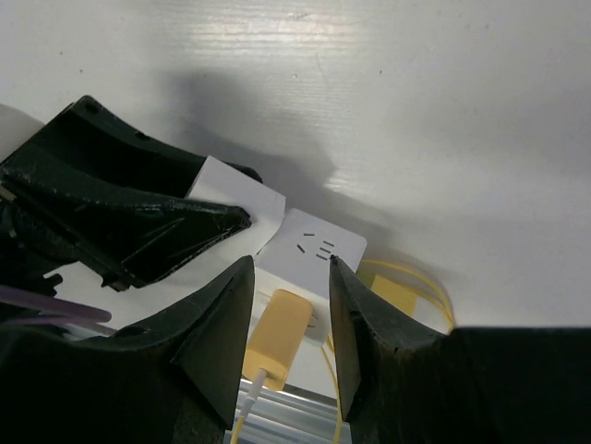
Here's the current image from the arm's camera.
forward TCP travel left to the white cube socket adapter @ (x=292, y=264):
4 centimetres.
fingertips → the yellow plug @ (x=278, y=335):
6 centimetres.
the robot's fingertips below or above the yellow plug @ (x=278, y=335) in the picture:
Above.
